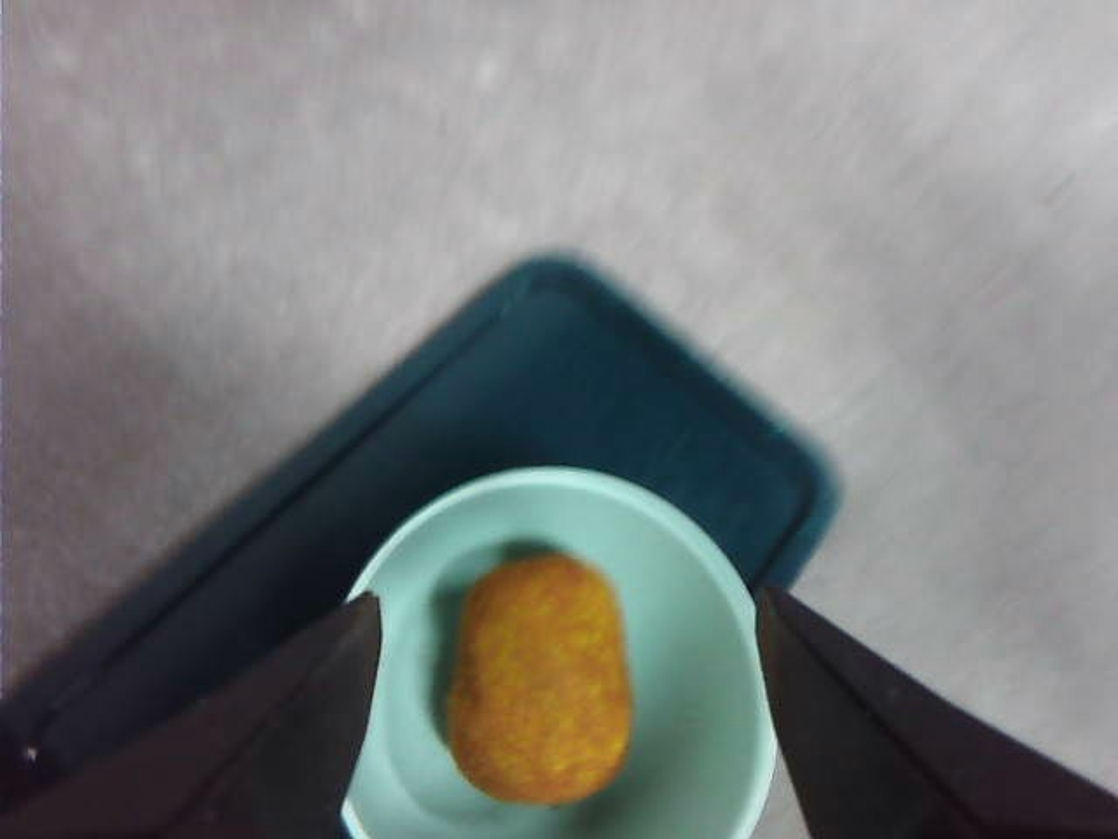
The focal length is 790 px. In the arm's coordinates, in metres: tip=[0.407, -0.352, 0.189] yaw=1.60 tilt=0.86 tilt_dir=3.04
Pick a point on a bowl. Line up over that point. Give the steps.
Bowl: pixel (696, 773)
Spot straight below the gripper: (517, 712)
Offset right in the image ≈ 0.053 m
Offset up in the image ≈ -0.014 m
Image right, in the arm's axes = (cos(yaw), sin(yaw)) = (cos(1.60), sin(1.60)) = (-0.029, 1.000)
Image up, in the arm's axes = (-sin(yaw), cos(yaw)) = (-1.000, -0.029)
Move = offset right × image right + offset up × image up = 0.053 × (-0.029, 1.000) + (-0.014) × (-1.000, -0.029) = (0.012, 0.053) m
Goal = tip + move = (0.407, -0.352) + (0.012, 0.053) = (0.419, -0.299) m
Length of the move = √(0.012² + 0.053²) = 0.054 m
Lined up before moving (within 0.02 m)? 0.054 ≥ 0.02, so no
